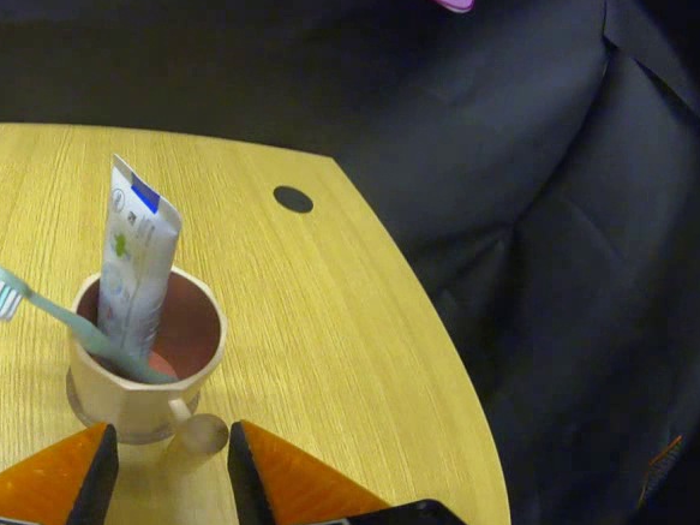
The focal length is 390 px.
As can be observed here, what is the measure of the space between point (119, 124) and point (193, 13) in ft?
0.65

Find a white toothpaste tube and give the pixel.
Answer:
(137, 262)

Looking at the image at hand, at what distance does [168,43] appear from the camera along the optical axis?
0.36m

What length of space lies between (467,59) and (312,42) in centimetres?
21.9

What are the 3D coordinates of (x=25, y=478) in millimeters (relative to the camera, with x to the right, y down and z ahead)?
(-84, 74, 64)

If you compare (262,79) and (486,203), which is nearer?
(262,79)

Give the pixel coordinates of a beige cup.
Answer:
(136, 394)

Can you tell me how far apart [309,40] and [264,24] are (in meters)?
0.06

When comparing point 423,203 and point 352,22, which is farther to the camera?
point 423,203

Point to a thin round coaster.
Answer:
[75, 399]

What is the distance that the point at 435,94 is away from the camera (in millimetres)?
479

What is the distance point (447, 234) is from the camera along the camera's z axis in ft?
2.04

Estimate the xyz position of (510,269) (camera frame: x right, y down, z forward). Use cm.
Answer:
(30.6, 1.1, 66.8)

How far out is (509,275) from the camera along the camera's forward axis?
67.2 centimetres

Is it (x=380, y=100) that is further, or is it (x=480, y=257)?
(x=480, y=257)

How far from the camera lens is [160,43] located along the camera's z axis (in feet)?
1.17

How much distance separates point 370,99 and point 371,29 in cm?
10.8

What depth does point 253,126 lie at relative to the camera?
17.97 inches

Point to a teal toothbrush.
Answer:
(43, 308)

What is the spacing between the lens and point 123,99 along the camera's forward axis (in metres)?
0.39

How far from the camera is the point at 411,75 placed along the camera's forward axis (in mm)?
459
